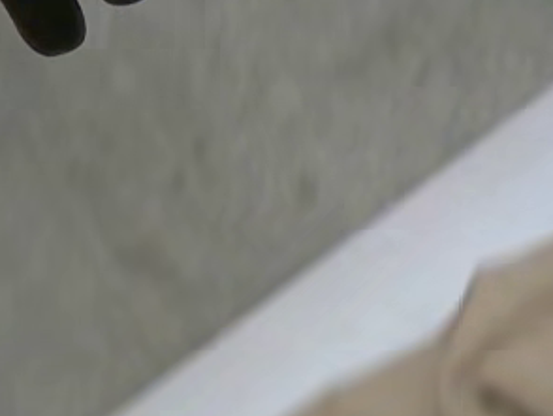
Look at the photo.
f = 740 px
> which is deeper the spot at (506, 102) or the spot at (143, 392)
the spot at (506, 102)
> How far would I have to move to get from the spot at (166, 226) to the spot at (484, 140) in a straight line in inches?
approximately 16.3 inches
> Which object, the spot at (63, 127) or the spot at (484, 140), has more distance to the camera?
the spot at (484, 140)
> How far is the spot at (53, 192) from me, looking through this camera in inches?
approximately 26.3 inches
> Is distance camera to the spot at (166, 226) smaller than 70 inches? (yes/no)
yes
